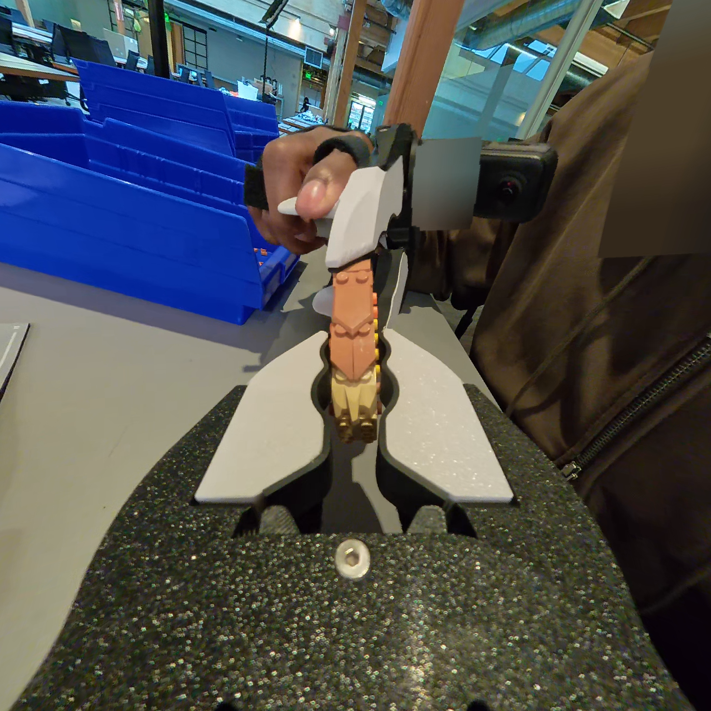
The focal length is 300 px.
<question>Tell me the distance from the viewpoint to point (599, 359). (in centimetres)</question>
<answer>22.5</answer>
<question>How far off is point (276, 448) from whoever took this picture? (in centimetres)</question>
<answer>7.4</answer>
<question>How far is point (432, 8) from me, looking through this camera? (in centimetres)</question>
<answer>122.7</answer>
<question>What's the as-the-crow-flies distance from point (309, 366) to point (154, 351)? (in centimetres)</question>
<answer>18.8</answer>
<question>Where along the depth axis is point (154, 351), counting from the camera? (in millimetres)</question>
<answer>229</answer>
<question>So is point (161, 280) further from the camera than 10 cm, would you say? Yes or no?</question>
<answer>Yes</answer>
